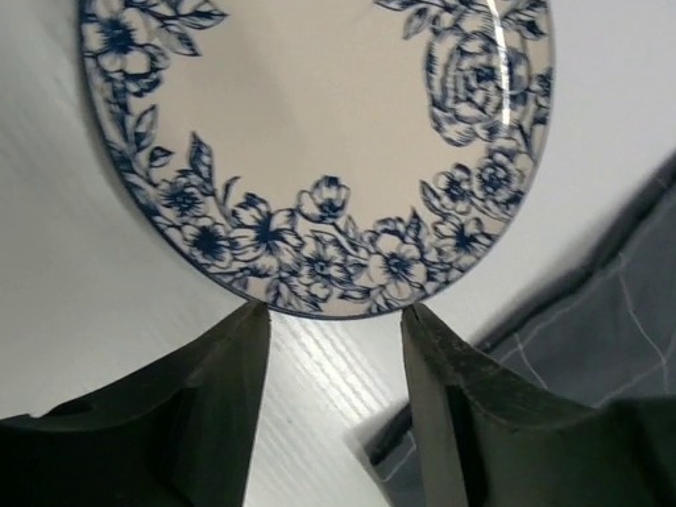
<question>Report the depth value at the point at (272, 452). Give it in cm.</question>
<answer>25 cm</answer>
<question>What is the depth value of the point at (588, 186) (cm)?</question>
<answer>32 cm</answer>
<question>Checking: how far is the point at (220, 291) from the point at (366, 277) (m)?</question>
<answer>0.07 m</answer>
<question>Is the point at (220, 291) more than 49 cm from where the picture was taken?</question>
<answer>No</answer>
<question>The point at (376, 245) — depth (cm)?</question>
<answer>24 cm</answer>
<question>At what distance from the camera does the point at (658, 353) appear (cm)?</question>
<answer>37 cm</answer>
